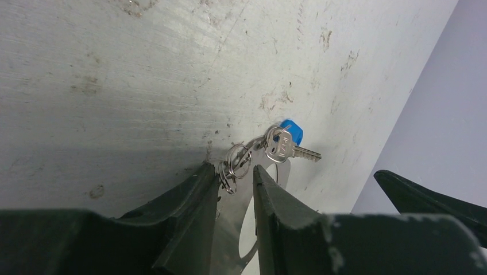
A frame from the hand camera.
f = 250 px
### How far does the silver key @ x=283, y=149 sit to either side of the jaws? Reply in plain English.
Looks like 3.7 cm right.

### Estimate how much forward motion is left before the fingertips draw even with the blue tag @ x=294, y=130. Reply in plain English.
Estimated 5.9 cm.

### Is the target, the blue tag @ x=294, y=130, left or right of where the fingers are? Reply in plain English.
For the blue tag @ x=294, y=130, it's right.

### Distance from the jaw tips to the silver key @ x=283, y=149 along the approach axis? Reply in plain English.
3.7 cm or so.

